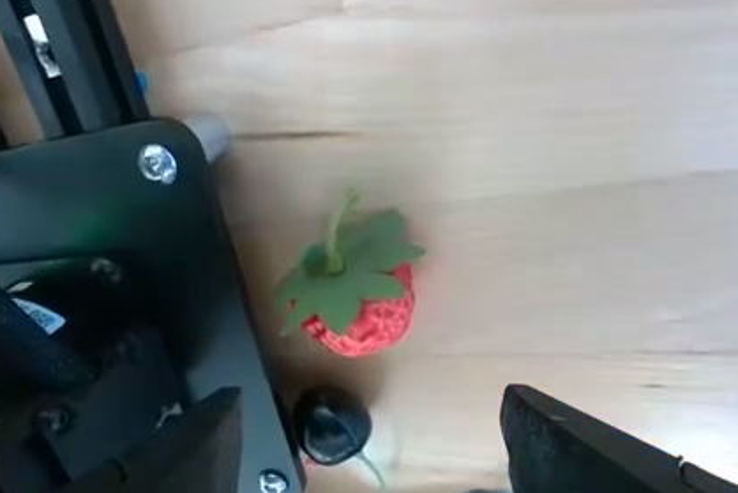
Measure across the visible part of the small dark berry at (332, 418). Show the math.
Real span ≈ 2.6 cm
Opposite edges: (312, 460), (347, 391)
Span in the image = √((347 − 312)² + (460 − 391)²) = 77 px
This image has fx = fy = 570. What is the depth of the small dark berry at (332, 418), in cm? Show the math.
Depth = focal length × real span / span in the image = 570 × 2.6 / 77 = 19.2 cm
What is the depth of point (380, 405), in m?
0.189
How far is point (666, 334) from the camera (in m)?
0.151
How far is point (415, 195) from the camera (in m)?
0.149
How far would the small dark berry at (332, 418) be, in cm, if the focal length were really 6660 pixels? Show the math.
Depth = focal length × real span / span in the image = 6660 × 2.6 / 77 = 224.9 cm
